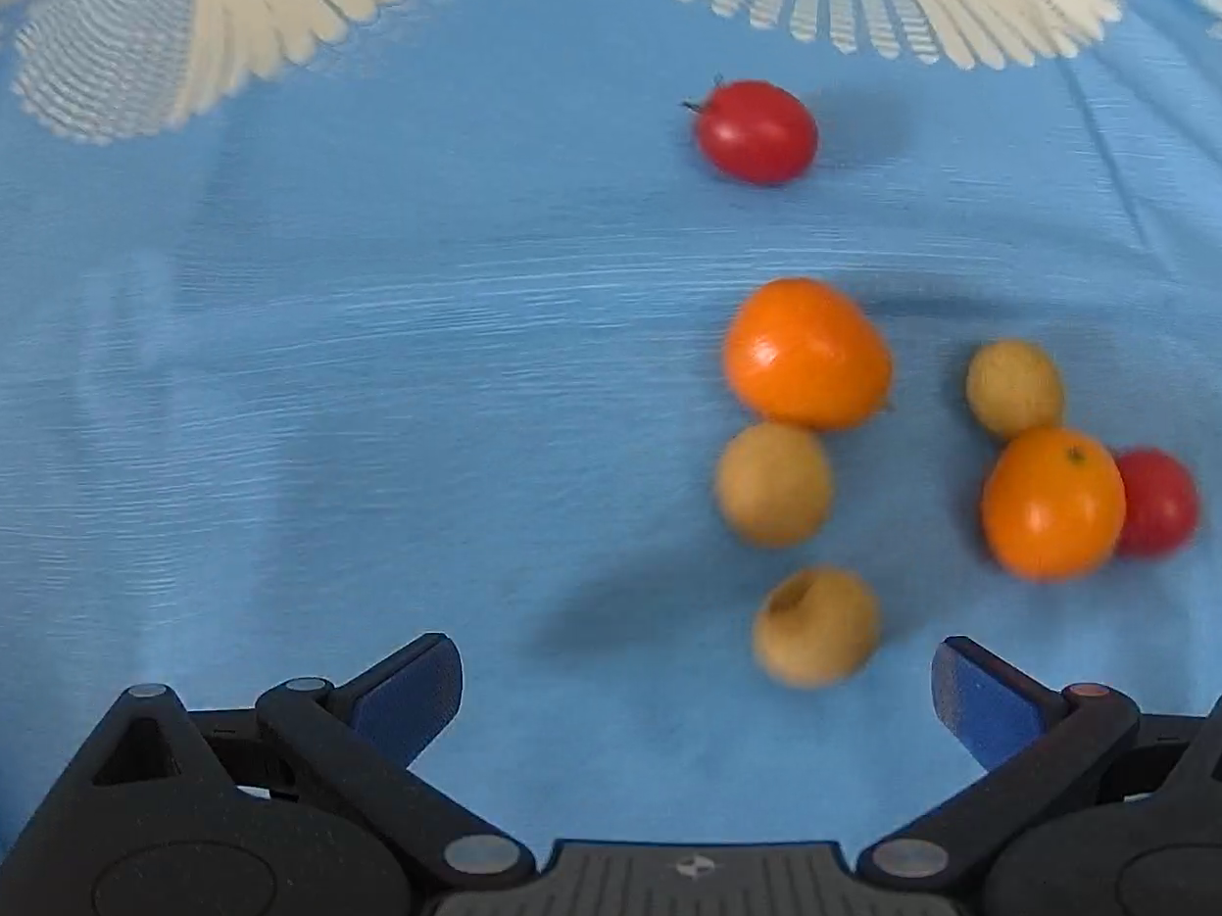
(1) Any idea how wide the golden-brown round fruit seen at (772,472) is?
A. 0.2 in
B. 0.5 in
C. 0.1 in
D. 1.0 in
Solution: D
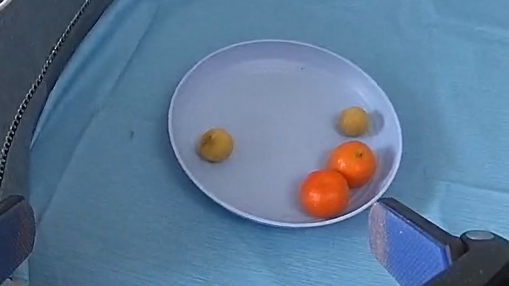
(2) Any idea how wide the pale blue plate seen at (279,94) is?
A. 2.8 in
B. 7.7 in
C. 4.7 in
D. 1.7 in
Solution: B
